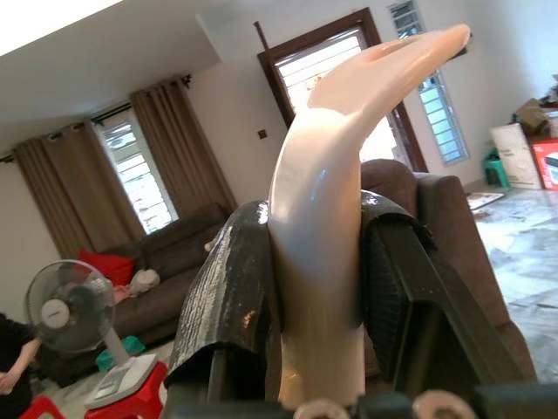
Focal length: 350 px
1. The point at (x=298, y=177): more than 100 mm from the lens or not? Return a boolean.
False
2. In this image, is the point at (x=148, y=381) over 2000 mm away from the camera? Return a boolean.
False
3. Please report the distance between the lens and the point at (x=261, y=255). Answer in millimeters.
65
